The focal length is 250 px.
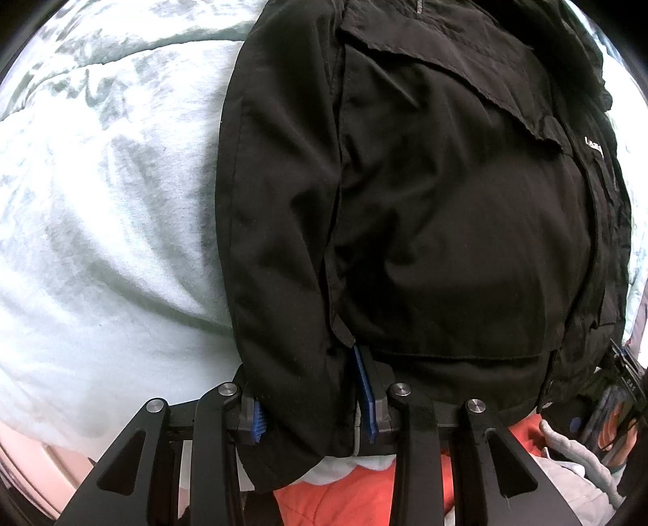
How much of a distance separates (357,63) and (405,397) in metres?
0.19

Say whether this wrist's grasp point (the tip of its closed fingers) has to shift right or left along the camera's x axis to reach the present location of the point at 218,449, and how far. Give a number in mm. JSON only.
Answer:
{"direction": "left", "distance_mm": 28}

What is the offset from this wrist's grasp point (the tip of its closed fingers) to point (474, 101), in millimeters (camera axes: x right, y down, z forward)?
(122, -172, 1)

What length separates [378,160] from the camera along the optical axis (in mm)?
129

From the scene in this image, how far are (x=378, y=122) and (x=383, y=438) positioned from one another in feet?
0.52

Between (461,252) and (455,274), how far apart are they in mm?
15

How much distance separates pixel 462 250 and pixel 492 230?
0.03 metres

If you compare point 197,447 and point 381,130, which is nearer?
point 197,447

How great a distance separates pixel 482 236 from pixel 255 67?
163 millimetres

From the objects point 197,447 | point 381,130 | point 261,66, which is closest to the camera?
point 197,447

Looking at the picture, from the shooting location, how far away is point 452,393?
0.469ft

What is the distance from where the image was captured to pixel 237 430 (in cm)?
6.5

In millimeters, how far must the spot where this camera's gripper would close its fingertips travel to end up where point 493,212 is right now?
140

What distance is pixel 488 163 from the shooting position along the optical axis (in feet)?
0.45

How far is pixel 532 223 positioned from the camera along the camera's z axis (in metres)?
0.14

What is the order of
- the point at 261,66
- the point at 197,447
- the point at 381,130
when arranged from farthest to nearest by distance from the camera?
the point at 381,130 → the point at 261,66 → the point at 197,447

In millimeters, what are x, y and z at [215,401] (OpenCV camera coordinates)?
(-36, 43, 73)

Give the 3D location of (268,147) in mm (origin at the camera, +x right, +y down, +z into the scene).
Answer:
(-21, -54, 93)

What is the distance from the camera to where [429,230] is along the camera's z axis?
0.426ft

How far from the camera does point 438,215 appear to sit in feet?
0.43

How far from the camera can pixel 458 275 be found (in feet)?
0.42

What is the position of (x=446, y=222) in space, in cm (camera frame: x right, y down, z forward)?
(7.4, -3.1, 13.1)

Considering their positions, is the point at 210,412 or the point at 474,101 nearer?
the point at 210,412

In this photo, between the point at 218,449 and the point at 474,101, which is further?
the point at 474,101

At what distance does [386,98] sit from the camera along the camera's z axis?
0.13 metres

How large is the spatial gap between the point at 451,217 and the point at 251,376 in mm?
134
